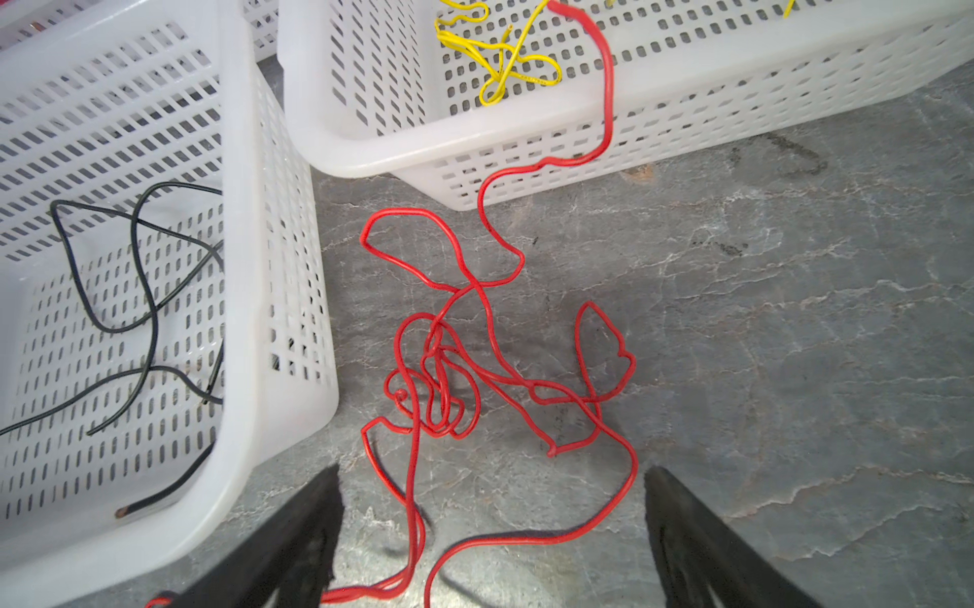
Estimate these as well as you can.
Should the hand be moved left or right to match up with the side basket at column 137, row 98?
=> Left.
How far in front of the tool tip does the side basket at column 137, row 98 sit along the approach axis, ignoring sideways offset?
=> Roughly 185 mm.
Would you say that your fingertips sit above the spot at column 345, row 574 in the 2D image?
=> Yes.
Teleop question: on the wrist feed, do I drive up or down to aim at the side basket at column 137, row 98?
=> Up.
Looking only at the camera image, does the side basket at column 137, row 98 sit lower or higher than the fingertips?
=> Higher.
